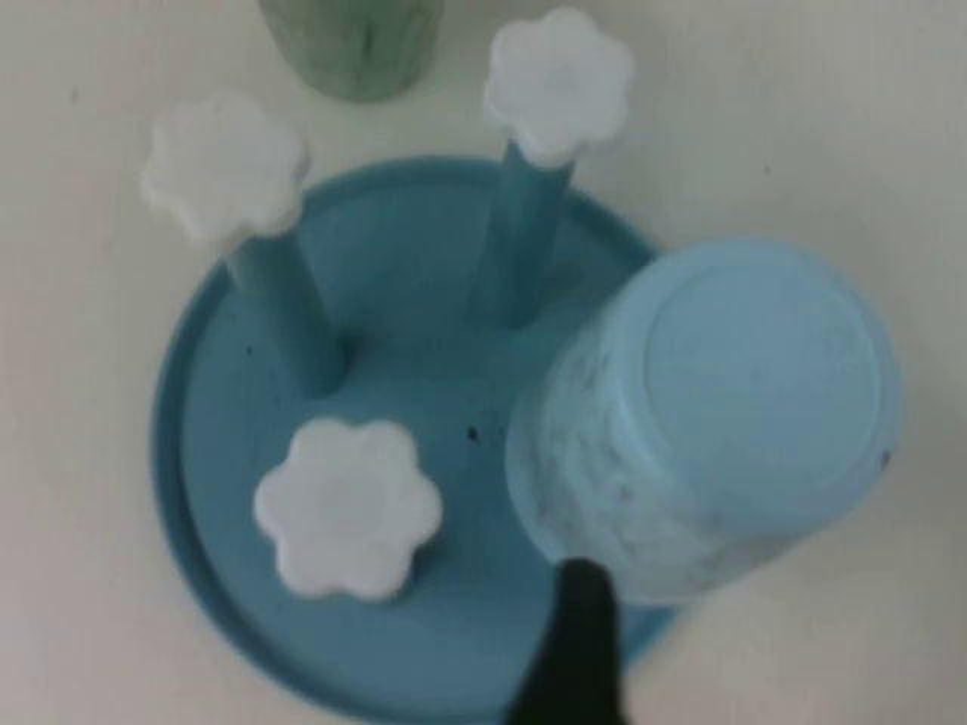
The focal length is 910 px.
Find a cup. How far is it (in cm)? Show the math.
Pixel: (710, 425)
Opposite edges: (596, 317), (807, 533)
Apparent span = √((807 - 596)² + (533 - 317)²) = 302 px
Real span ≈ 6.1 cm
Depth = focal length × real span / apparent span = 910 × 6.1 / 302 = 18.4 cm
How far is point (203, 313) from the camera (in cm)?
31.8
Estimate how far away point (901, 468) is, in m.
0.328
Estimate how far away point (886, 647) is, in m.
0.310
